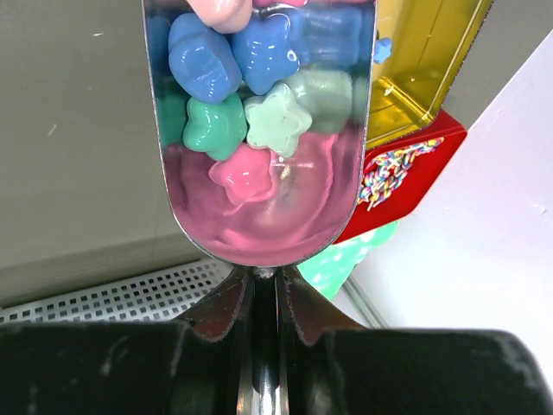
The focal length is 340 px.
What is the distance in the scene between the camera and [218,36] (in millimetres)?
94

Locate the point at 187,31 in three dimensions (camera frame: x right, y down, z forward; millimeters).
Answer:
(-24, -49, 92)

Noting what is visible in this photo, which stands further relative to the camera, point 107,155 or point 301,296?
point 107,155

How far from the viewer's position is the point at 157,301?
1.267 ft

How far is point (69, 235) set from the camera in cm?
32.3

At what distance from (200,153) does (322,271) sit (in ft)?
1.904

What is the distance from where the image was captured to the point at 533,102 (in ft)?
1.662

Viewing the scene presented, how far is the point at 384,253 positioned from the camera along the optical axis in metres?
0.780

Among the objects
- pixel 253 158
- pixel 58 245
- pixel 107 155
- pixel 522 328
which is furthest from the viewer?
pixel 522 328

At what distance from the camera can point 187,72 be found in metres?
0.093

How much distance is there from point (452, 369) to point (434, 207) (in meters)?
0.697

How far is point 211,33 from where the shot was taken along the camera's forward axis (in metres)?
0.093

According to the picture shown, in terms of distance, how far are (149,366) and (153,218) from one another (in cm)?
34.6

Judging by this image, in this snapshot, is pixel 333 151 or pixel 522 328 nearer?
pixel 333 151

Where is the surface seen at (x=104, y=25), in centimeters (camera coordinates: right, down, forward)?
(-10.9, -11.7, 21.1)

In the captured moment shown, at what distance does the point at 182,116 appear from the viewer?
10.5cm

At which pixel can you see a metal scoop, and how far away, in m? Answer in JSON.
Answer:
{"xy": [258, 207], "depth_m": 0.116}
